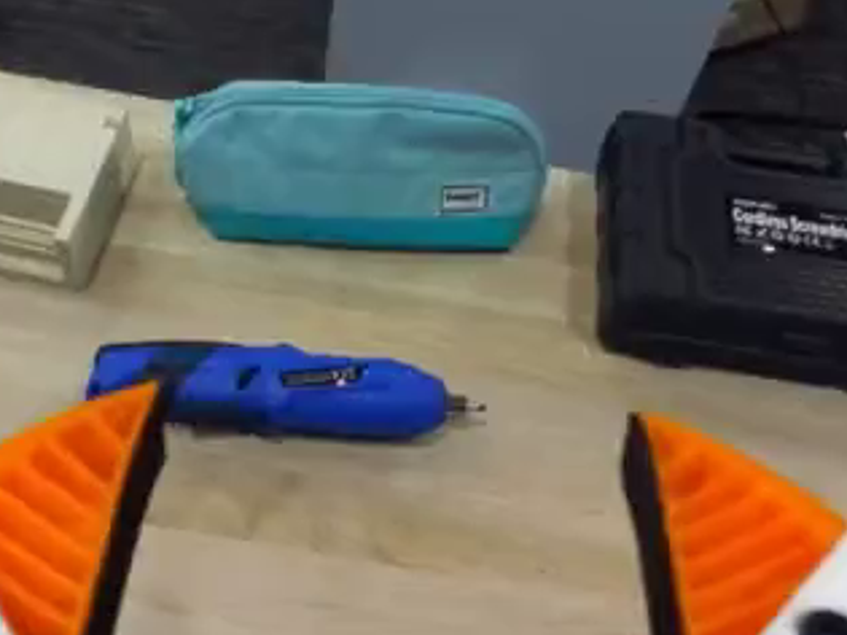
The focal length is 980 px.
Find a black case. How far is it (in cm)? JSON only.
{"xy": [781, 251], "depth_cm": 59.7}
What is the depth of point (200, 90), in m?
1.963
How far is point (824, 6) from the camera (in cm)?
225.6
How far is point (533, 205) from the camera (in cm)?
64.9
